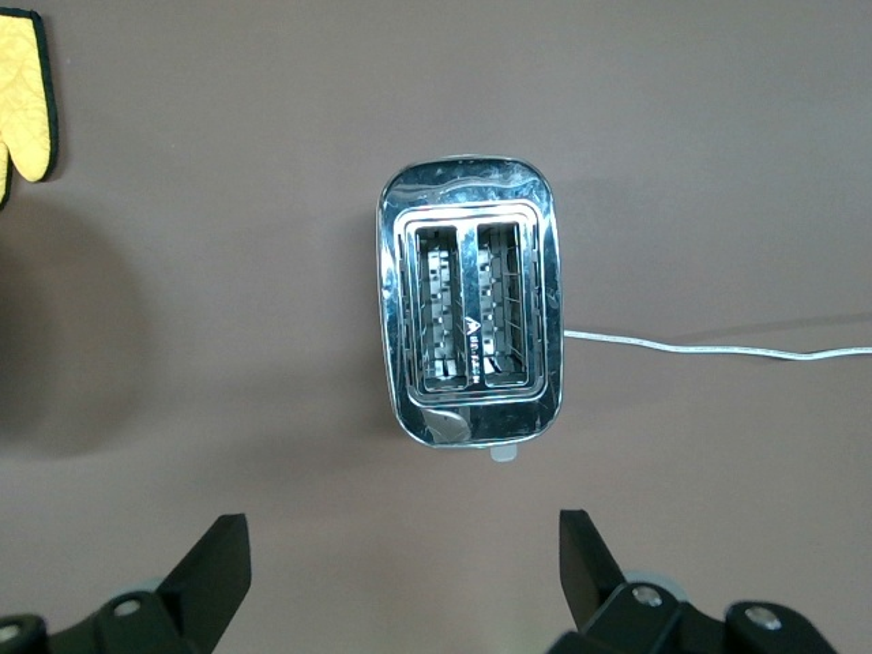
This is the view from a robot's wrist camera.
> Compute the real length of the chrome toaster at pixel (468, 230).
247 mm
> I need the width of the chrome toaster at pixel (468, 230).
154 mm
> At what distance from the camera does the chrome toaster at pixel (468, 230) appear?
440 mm
